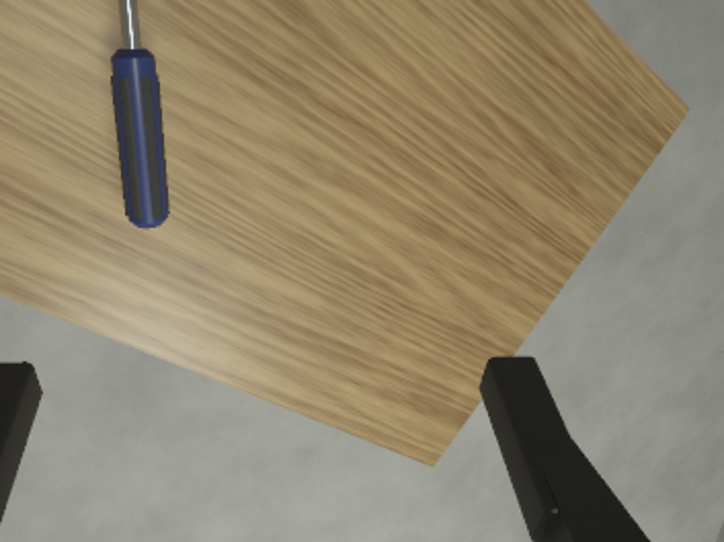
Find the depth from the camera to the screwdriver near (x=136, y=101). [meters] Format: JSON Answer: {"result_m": 0.248}
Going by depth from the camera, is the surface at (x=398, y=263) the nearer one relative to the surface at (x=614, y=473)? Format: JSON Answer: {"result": true}
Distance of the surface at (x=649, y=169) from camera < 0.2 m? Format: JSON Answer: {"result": false}
